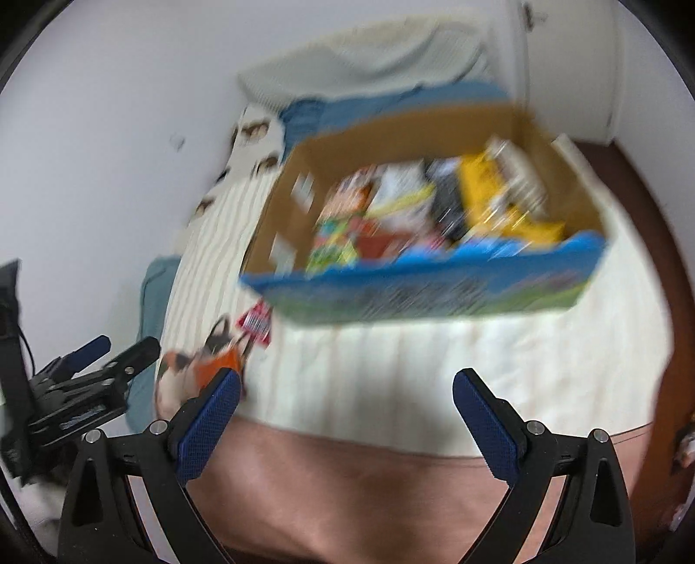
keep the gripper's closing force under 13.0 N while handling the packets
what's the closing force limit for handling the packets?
13.0 N

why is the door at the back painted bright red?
the door isn't red, it's white.

Now find how far the box near [426, 295] is from the bed near [434, 372].
Roughly 81 mm in a straight line.

How far away does the bed near [434, 372] sit from the point where this was shot?
That's 246 mm.

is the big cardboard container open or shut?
open

the depth at the box near [426, 295]?
Close to 226 mm.

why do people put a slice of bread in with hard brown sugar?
the sugar soaks up moisture from the bread and softens again.

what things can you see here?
bed, cardboard box, colorful packets, bedding, door, gripper fingers

